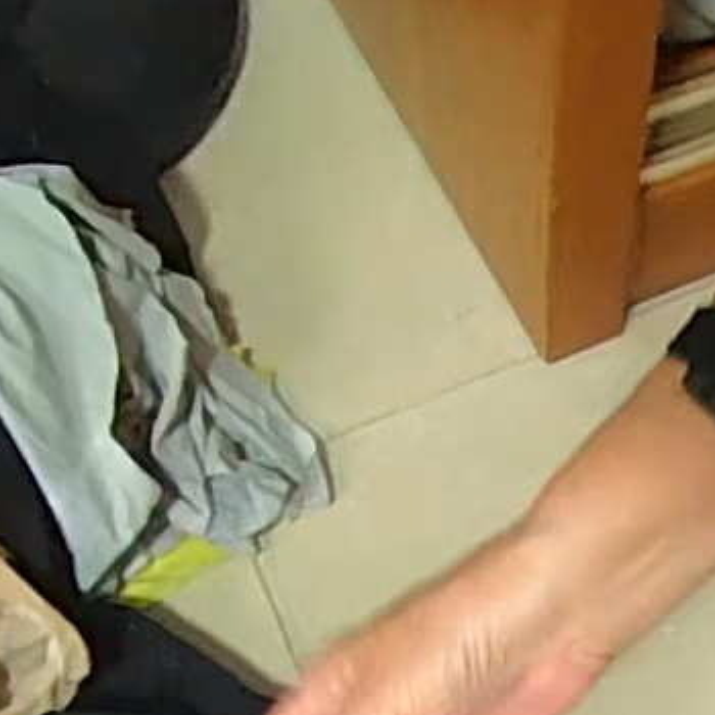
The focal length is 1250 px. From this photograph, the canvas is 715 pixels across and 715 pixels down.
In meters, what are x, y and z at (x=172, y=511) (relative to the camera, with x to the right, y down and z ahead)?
(-0.089, 0.075, 0.611)

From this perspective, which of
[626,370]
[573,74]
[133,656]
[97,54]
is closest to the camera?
[573,74]

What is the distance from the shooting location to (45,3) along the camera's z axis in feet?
2.603

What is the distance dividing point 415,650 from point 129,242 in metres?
0.319

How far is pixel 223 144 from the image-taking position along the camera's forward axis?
758 millimetres

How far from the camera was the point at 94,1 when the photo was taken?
2.644ft

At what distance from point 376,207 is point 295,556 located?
0.215 metres

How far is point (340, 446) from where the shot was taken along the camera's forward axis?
0.663 meters

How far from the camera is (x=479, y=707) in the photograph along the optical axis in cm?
38.3

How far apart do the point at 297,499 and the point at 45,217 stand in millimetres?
186

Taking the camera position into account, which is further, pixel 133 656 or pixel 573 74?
pixel 133 656

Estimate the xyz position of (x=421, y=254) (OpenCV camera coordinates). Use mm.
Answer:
(37, -59, 723)

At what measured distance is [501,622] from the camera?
373 mm

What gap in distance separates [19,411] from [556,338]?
0.276m

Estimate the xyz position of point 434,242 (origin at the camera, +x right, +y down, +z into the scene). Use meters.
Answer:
(0.045, -0.067, 0.724)

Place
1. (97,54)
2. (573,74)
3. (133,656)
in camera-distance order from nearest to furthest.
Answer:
(573,74) → (133,656) → (97,54)

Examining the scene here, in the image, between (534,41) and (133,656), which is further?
(133,656)

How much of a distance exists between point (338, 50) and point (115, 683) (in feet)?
1.326

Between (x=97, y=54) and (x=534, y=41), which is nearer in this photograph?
(x=534, y=41)

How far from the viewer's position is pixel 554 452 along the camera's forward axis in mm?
658

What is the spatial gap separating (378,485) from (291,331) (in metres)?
0.103

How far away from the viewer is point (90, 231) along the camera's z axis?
2.003 feet

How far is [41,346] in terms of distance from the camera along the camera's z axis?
587 millimetres
